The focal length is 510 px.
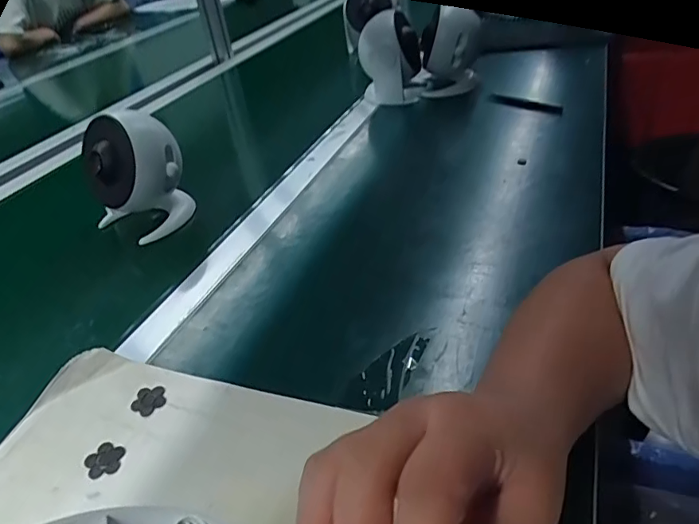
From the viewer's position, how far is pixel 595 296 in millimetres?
311

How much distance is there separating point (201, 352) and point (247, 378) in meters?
0.06

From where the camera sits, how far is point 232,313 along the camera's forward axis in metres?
0.47

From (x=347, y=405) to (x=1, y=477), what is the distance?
0.24 m

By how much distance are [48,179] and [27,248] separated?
8.4 cm

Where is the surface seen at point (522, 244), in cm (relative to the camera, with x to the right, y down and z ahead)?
(17.6, -1.8, 52.0)

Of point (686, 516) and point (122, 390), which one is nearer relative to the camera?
point (122, 390)

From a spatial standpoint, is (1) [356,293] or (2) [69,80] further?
(2) [69,80]

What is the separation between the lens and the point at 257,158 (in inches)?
54.24

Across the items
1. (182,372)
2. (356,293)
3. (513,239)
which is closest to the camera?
(182,372)

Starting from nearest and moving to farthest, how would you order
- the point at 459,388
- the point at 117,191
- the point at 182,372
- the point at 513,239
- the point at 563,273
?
the point at 563,273 → the point at 459,388 → the point at 182,372 → the point at 513,239 → the point at 117,191

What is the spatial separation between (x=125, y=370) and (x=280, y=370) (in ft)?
0.43

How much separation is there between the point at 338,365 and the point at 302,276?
0.392 feet

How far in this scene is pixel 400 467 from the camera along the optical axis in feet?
0.51

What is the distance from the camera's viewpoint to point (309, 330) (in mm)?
440

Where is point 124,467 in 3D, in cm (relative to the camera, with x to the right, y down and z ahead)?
(-15.7, 14.3, 35.6)

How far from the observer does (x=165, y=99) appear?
52.39 inches

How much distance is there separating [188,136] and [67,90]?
26.27 inches

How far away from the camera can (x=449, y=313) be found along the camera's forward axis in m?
0.44

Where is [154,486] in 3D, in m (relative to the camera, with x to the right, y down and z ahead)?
(-0.131, 0.151, 0.343)

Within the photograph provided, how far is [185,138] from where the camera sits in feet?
4.64

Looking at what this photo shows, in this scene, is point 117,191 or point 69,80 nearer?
point 117,191

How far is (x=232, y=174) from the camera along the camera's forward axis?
4.694 feet
